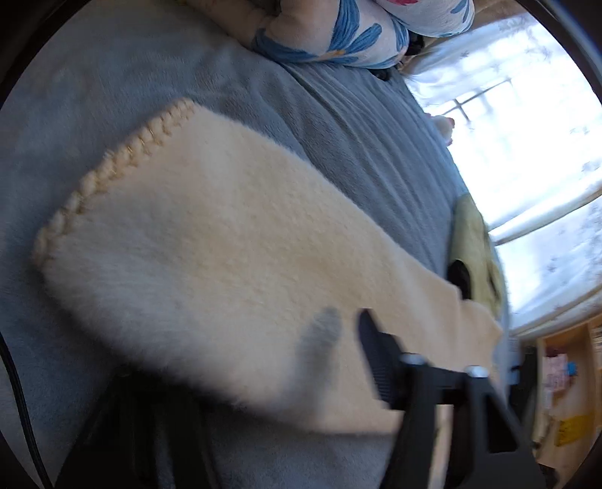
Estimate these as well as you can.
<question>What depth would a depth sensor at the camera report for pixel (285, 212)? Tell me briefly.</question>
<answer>Approximately 11.8 centimetres.</answer>
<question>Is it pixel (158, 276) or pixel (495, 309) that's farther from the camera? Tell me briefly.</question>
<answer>Pixel (495, 309), I'd say.</answer>
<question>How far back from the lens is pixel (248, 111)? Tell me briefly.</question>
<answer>Somewhere near 15.2 centimetres.</answer>
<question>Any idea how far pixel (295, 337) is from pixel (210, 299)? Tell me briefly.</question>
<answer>Straight line: 4.2 centimetres.</answer>
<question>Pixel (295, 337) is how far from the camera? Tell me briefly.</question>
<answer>Estimated at 9.8 centimetres.</answer>
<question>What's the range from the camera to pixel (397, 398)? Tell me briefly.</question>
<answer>Its depth is about 6.2 centimetres.</answer>
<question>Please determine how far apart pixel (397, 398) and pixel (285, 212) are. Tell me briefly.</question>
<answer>approx 9.8 centimetres</answer>
